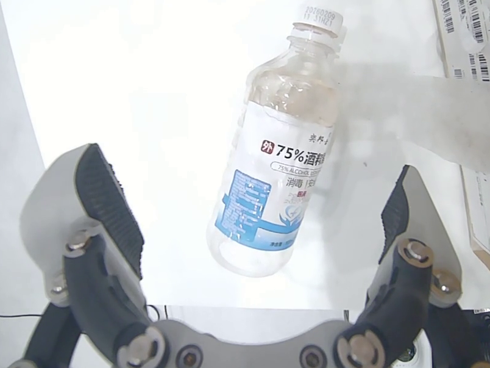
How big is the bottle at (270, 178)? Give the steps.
Real span: about 17.2 cm
Opposite edges: (245, 275), (316, 8)
Span in the image = sqrt((316 - 245)^2 + (275 - 8)^2) = 276 px
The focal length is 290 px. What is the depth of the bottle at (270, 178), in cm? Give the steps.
Depth = focal length * real span / span in the image = 290 * 17.2 / 276 = 18.1 cm
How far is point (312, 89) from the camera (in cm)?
16.4
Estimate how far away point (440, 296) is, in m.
0.082
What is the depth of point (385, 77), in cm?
21.0
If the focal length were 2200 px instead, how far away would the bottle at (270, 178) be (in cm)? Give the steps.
Depth = focal length * real span / span in the image = 2200 * 17.2 / 276 = 137.1 cm
